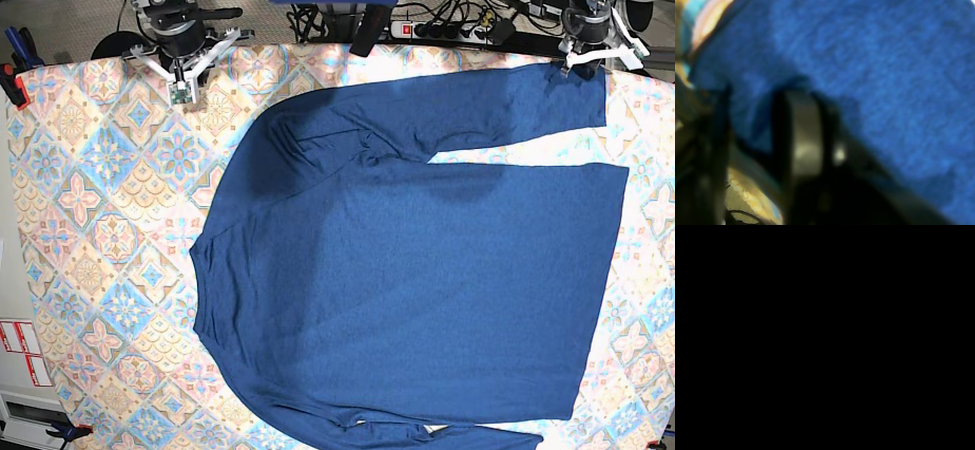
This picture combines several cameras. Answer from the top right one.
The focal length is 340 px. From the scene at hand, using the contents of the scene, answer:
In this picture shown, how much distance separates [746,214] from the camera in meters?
0.800

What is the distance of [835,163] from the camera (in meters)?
0.090

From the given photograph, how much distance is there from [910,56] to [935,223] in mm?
80

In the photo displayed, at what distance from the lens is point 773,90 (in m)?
0.107

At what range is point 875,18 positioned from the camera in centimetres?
13.1

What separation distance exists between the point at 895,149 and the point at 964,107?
0.117 ft

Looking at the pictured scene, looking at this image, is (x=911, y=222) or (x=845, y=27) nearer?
(x=911, y=222)

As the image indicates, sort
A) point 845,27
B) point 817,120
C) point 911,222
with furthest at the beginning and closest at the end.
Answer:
point 845,27, point 817,120, point 911,222

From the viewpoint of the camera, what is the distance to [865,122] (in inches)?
5.03

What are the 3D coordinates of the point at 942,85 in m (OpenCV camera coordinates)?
(0.045, -0.010, 0.143)

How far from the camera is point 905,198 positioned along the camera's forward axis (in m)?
0.076

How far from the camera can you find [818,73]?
119mm

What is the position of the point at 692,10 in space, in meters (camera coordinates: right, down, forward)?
(-0.042, -0.032, 0.104)

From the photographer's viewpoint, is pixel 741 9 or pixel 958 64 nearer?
pixel 741 9

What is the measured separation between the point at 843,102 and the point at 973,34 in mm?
64

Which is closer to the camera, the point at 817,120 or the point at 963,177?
the point at 817,120

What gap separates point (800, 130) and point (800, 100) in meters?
0.011

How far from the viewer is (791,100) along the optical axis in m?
0.096

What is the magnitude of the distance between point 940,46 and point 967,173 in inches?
2.06

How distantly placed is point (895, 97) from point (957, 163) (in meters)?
0.039

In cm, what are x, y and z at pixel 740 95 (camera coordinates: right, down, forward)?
(-2.6, -0.5, 10.3)

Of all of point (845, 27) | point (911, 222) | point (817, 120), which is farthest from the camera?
point (845, 27)

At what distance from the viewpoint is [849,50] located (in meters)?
0.126
